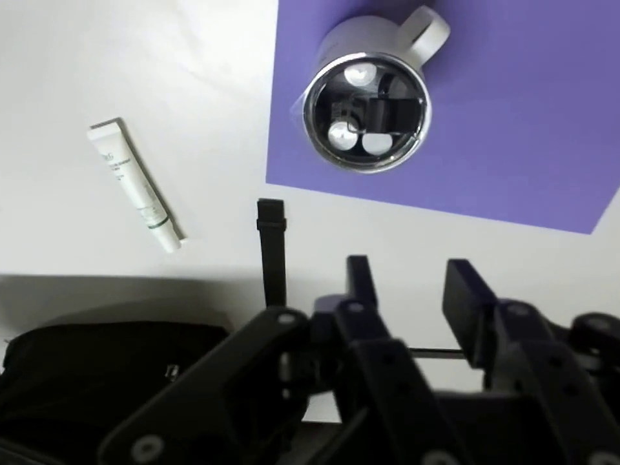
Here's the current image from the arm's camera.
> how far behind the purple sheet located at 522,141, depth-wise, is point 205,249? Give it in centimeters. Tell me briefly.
With the purple sheet located at 522,141 set to zero depth, point 205,249 sits at 11.2 centimetres.
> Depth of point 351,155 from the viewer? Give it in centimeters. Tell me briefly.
The distance between the lens and point 351,155 is 34.1 centimetres.
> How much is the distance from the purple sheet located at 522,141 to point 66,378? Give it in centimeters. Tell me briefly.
A string stretched from the purple sheet located at 522,141 to point 66,378 would measure 52.5 centimetres.
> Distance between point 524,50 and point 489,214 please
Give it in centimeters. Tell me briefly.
Taking depth into account, point 524,50 and point 489,214 are 15.8 centimetres apart.
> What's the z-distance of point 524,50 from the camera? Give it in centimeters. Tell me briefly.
In camera coordinates, point 524,50 has a depth of 37.0 centimetres.
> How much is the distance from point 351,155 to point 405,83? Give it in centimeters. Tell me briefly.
A string stretched from point 351,155 to point 405,83 would measure 6.5 centimetres.
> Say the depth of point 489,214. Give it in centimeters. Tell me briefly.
The camera is separated from point 489,214 by 46.5 centimetres.
